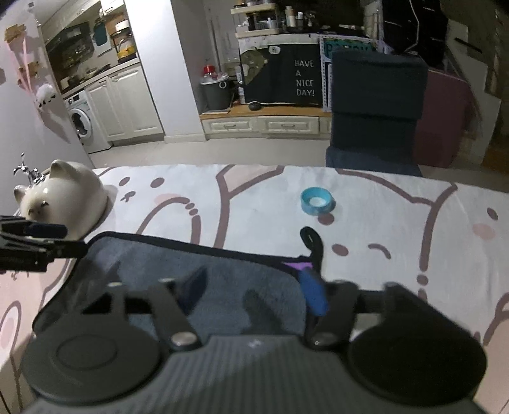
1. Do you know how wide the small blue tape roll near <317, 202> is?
4.0 centimetres
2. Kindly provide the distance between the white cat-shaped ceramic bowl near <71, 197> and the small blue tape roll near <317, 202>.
34.1 centimetres
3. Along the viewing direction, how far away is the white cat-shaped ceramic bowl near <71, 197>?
26.8 centimetres
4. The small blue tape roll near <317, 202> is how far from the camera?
27.5 centimetres
